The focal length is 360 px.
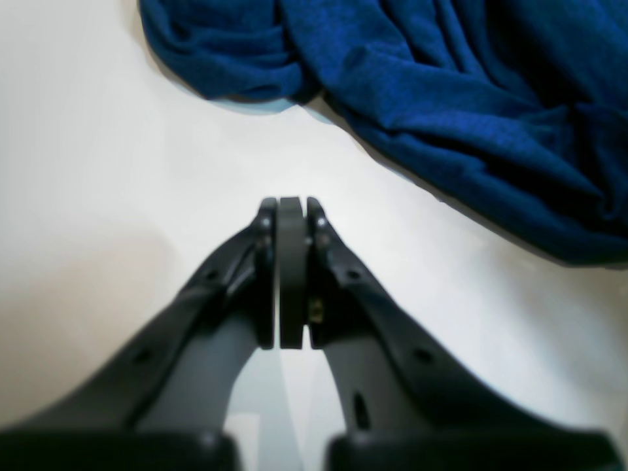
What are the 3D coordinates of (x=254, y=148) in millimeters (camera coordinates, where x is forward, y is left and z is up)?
(195, 33, 48)

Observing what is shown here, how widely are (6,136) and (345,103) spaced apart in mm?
189

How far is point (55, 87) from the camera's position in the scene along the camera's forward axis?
194mm

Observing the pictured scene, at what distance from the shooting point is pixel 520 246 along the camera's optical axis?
0.654 feet

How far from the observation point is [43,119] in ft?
0.62

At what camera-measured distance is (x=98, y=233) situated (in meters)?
0.17

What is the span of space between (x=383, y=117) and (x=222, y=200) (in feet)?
0.31

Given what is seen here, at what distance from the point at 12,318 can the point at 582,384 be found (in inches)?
10.84

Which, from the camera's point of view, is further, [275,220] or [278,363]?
[278,363]

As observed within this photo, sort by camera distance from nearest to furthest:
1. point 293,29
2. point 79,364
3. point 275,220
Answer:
point 275,220 < point 79,364 < point 293,29

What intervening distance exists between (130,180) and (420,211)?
15.6 cm

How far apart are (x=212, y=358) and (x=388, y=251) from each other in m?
0.13

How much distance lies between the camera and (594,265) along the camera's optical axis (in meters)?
0.20

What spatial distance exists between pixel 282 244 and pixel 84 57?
0.645ft

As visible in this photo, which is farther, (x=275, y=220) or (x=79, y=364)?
(x=79, y=364)

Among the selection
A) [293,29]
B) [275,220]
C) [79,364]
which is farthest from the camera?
[293,29]

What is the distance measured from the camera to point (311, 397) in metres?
0.16

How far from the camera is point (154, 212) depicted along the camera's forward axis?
177mm

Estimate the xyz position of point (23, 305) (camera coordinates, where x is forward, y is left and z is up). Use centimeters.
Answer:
(15.9, 14.0, -3.4)

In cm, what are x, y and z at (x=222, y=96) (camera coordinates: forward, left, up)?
(20.2, 5.3, 8.0)

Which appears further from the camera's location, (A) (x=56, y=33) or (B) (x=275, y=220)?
(A) (x=56, y=33)

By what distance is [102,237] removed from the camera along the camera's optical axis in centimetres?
17.1

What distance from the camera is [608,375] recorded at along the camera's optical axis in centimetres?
18.2
